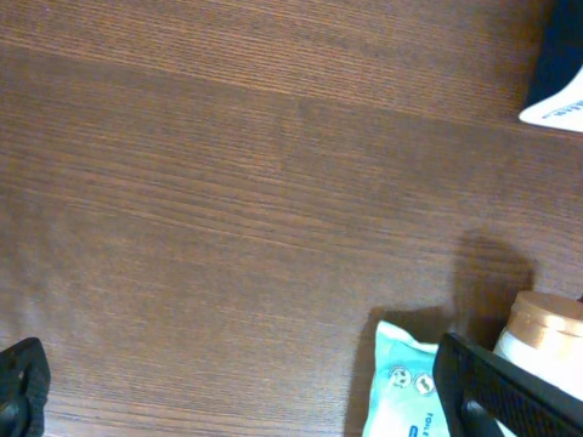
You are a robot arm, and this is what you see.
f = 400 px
What is the forward (approach-axis) distance from the jaw tips to the teal wipes pack at [406, 408]? I need it in centimeters.
=> 10.9 cm
Camera-to-tan cap at [554, 322] range? I need it in centimeters.
=> 24.0 cm
In the wrist camera's image, what's the vertical gap between the teal wipes pack at [406, 408] and the gripper's pointing direction? I need it in centimeters.
=> Down by 15.7 cm
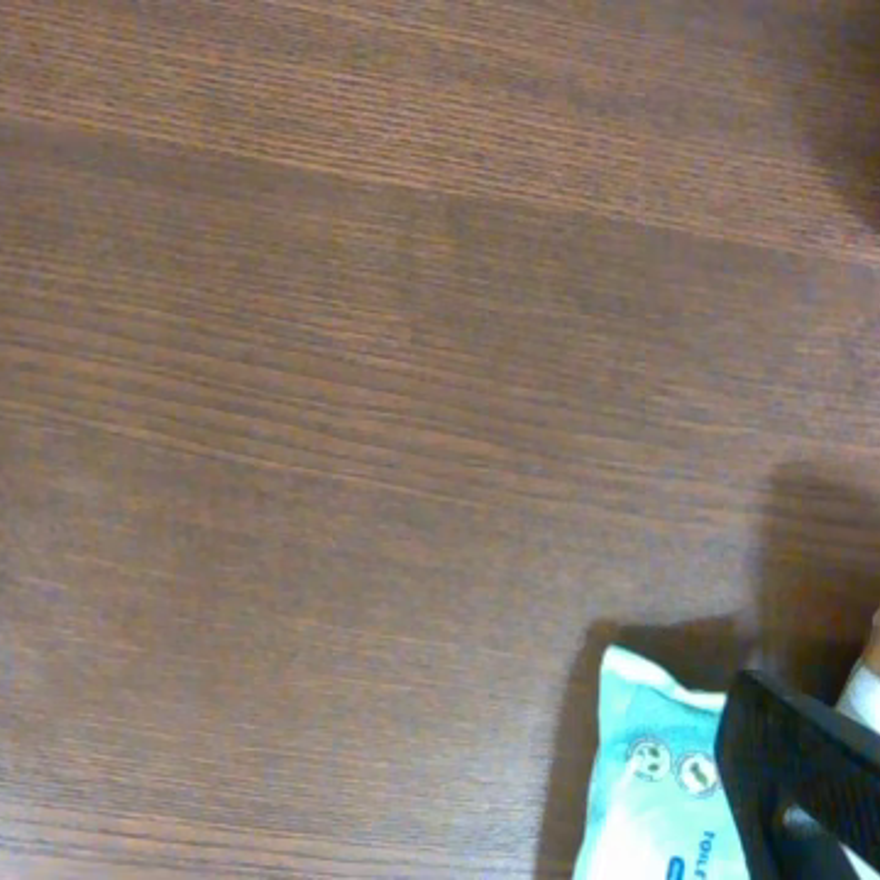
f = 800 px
What is the forward (approach-axis) distance from the jaw tips to the teal wipes pack at [661, 834]? I need it in centimeters.
=> 10.7 cm
In the wrist camera's image, what's the vertical gap between the teal wipes pack at [661, 834] and the gripper's pointing direction? I need it in centimeters.
=> Down by 16.1 cm
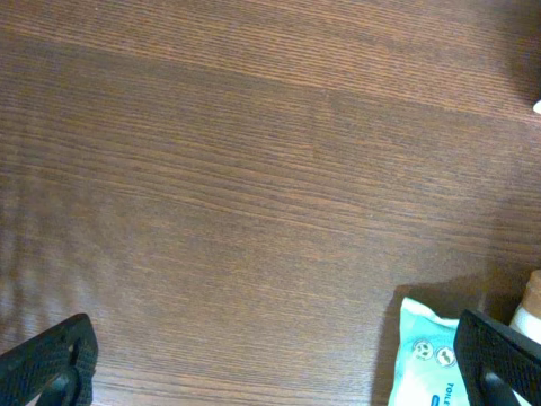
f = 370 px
What is the forward (approach-axis) distance from the jaw tips to the teal wipes pack at [428, 385]? I need it in centimeters.
=> 10.7 cm
In the wrist camera's image, what's the vertical gap between the teal wipes pack at [428, 385] and the gripper's pointing direction? I need it in centimeters.
=> Down by 16.1 cm
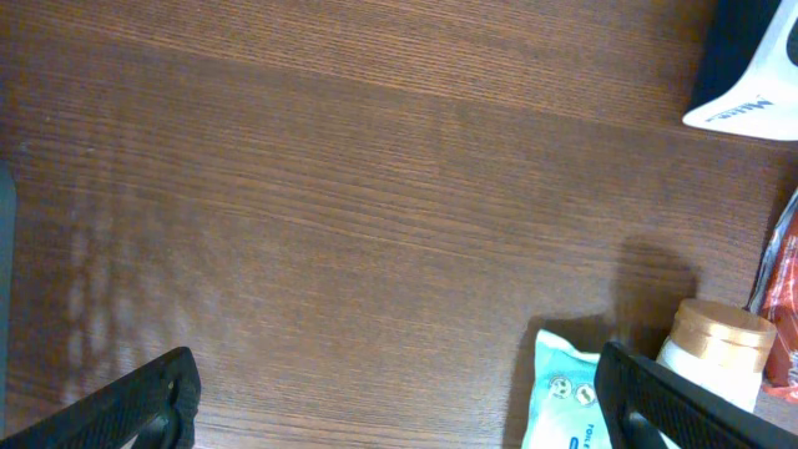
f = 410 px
What is the forward (approach-axis) distance from the jaw tips to the teal wipes pack at [566, 425]? I need it in centimeters.
=> 10.7 cm
In the wrist camera's image, what's the vertical gap between the white barcode scanner at [743, 104] and the gripper's pointing direction? I need it in centimeters.
=> Up by 3.4 cm
